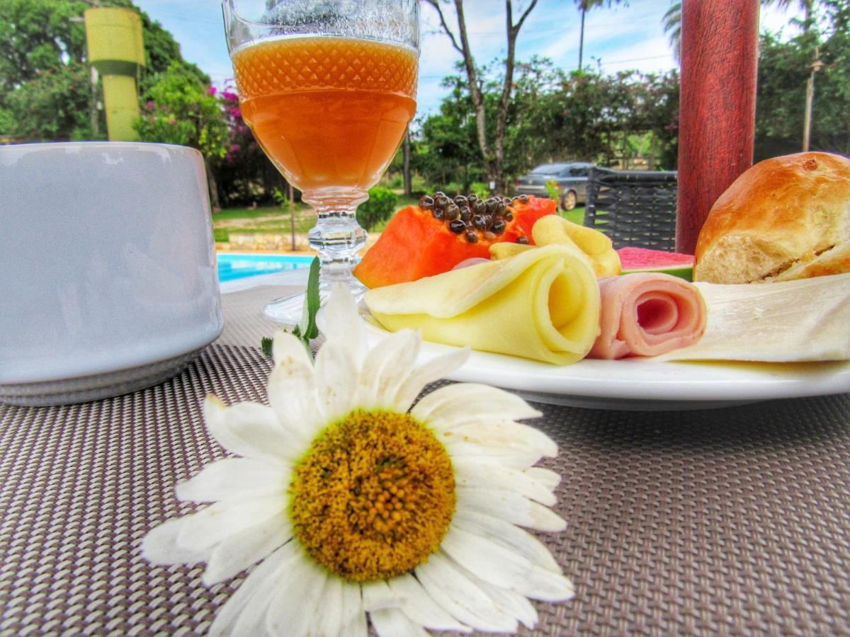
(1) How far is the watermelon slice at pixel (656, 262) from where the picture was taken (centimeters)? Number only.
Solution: 39.1
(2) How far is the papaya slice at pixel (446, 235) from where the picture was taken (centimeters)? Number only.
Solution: 35.4
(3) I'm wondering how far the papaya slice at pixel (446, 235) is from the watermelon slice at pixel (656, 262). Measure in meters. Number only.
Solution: 0.122
